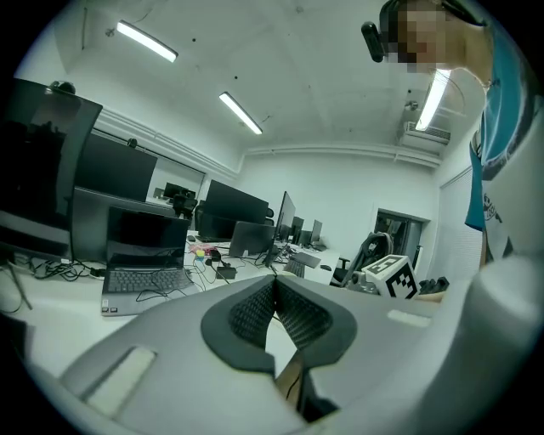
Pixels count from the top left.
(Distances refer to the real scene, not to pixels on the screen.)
dist the spot at (x=368, y=188) to the spot at (x=163, y=171) ... 4.39 m
camera-to-spot at (x=327, y=165) distance ... 2.60 m
further back: the spot at (x=194, y=285) or the spot at (x=163, y=171) ... the spot at (x=163, y=171)
farther from lens, the spot at (x=182, y=149) or the spot at (x=297, y=127) ... the spot at (x=297, y=127)
closest to lens, the spot at (x=326, y=165) or the spot at (x=368, y=188) ... the spot at (x=368, y=188)
